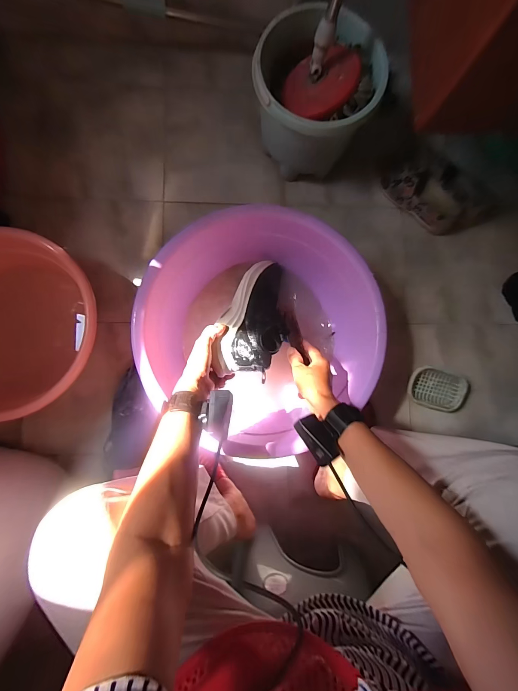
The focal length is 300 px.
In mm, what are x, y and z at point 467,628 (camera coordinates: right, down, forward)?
(158, 214, 225)

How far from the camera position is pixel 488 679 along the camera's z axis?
0.201 metres

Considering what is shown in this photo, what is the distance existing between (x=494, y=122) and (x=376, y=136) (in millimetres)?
261

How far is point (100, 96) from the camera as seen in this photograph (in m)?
0.721

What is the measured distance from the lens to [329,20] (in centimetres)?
50.0

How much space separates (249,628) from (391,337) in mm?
622

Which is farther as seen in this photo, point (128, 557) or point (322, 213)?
point (322, 213)

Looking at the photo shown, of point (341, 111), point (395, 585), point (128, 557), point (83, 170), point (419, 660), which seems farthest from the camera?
point (83, 170)

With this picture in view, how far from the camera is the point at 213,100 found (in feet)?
2.435

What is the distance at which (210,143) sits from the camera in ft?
2.431

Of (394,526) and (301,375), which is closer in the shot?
(394,526)

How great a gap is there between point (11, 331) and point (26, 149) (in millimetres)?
432

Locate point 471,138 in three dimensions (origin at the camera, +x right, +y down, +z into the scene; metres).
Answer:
(0.507, -0.494, 0.710)

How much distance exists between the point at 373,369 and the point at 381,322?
0.086 metres

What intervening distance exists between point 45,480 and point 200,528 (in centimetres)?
60.2

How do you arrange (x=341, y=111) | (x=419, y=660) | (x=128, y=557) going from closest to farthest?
(x=128, y=557)
(x=419, y=660)
(x=341, y=111)

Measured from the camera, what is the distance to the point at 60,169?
0.697 metres

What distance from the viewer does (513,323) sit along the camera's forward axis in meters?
0.736

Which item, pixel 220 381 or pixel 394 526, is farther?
pixel 220 381

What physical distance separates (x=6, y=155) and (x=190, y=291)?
54.2cm

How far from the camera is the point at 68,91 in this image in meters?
0.712

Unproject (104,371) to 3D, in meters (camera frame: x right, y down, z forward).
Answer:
(-0.353, 0.059, 0.680)

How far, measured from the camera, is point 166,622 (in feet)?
0.750
